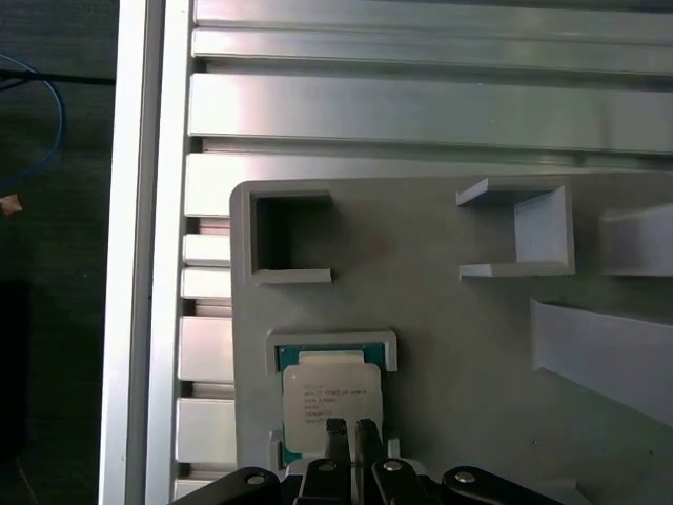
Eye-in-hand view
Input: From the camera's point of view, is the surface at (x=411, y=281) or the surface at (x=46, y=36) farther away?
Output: The surface at (x=46, y=36)
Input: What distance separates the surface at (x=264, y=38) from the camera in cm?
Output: 20.4 centimetres
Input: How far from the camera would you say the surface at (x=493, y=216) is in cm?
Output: 19.7 centimetres
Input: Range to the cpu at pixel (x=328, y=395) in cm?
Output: 17.9 centimetres
